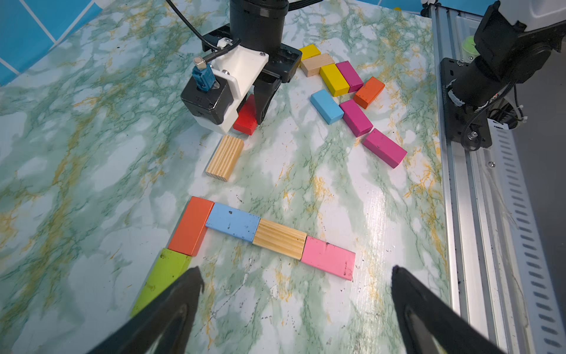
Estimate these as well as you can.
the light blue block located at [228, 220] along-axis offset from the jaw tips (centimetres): 12.3
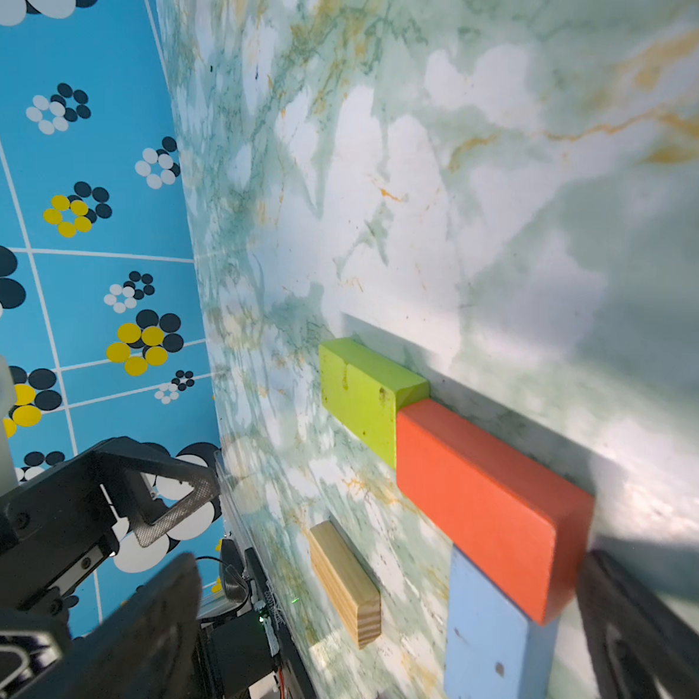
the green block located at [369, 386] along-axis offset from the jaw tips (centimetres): 5.8
